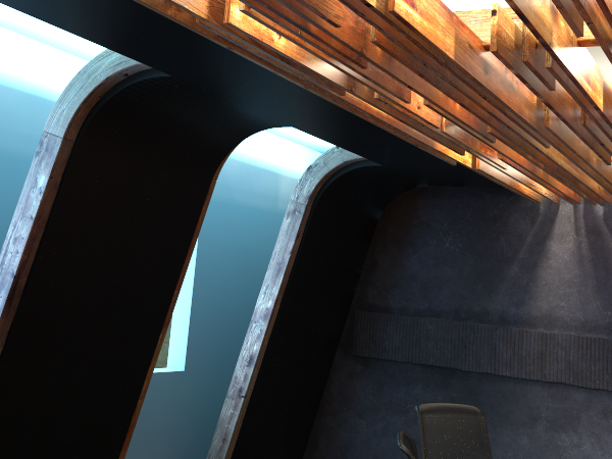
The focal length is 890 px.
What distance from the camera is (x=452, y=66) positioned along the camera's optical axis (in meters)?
3.98

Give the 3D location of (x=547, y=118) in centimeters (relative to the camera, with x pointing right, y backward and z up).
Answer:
(135, -509, 62)

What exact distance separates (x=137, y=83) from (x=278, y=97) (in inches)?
34.3

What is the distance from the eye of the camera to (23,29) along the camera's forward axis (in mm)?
6266

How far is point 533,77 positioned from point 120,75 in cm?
238

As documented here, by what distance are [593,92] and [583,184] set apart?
310 cm

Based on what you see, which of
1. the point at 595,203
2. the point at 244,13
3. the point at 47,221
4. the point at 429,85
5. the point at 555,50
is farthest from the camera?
the point at 595,203

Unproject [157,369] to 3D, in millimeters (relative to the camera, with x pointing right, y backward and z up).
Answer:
(-1379, -8538, -1277)

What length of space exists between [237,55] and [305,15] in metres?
1.24

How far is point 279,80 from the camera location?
4956mm

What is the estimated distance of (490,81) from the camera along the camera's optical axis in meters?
4.28

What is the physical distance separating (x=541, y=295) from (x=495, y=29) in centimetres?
565

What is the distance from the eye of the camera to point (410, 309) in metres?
9.43

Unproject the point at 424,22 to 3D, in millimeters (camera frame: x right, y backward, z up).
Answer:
(466, -3446, 800)

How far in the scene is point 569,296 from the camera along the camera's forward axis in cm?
876

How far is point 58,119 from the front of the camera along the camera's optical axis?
5.28 m

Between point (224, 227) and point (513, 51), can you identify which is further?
point (224, 227)

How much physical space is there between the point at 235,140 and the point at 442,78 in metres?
2.65

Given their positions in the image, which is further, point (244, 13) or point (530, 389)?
point (530, 389)

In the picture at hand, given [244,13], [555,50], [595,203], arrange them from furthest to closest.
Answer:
[595,203] → [555,50] → [244,13]

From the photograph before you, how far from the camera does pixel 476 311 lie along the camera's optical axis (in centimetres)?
913

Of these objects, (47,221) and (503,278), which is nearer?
(47,221)

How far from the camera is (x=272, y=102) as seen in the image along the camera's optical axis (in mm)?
5604
